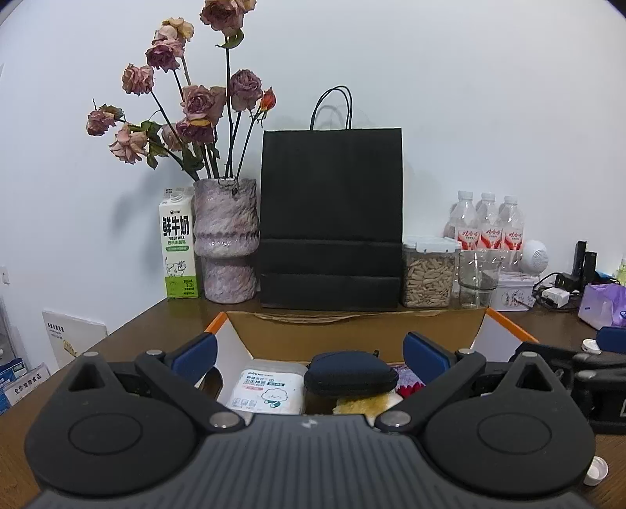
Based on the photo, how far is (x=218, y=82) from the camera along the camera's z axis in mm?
581

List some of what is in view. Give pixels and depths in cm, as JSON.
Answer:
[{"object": "wipes pack", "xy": [270, 387], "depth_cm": 23.4}]

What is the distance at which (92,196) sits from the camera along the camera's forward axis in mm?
680

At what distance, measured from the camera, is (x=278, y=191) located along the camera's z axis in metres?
0.517

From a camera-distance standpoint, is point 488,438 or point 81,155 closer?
point 488,438

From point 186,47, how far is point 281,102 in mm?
333

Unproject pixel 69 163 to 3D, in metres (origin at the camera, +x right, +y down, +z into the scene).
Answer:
(-0.787, -0.321, 0.665)

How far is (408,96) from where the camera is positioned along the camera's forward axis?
549 mm

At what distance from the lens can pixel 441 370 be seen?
0.328ft

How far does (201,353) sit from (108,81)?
94.4 centimetres

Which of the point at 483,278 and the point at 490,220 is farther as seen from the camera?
the point at 490,220

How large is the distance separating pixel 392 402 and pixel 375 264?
1.106 feet

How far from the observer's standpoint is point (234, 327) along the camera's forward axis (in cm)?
33.7

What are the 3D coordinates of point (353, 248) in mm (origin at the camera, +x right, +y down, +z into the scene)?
(75, -24, 518)

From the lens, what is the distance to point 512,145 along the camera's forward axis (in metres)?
0.540

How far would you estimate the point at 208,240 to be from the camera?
531mm

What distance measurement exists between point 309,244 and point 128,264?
0.543 m
